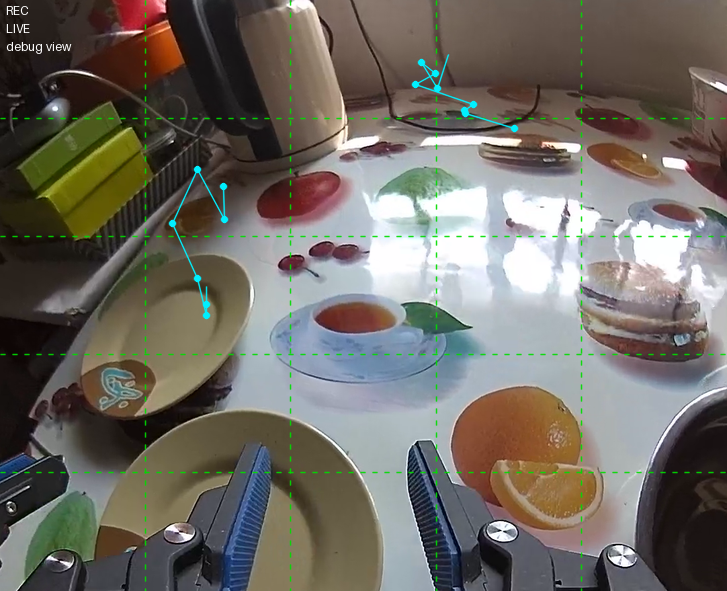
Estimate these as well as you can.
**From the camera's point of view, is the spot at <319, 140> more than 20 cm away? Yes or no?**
yes

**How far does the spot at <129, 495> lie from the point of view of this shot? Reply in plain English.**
The depth is 17.7 cm.

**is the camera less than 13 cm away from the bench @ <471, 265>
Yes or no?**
no

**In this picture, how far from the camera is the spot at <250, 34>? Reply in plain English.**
Depth: 33.0 cm.

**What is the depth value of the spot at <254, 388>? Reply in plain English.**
Its depth is about 23.2 cm.

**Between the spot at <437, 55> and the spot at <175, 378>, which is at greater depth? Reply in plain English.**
The spot at <437, 55> sits farther back.

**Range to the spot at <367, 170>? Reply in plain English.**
Close to 38.8 cm.

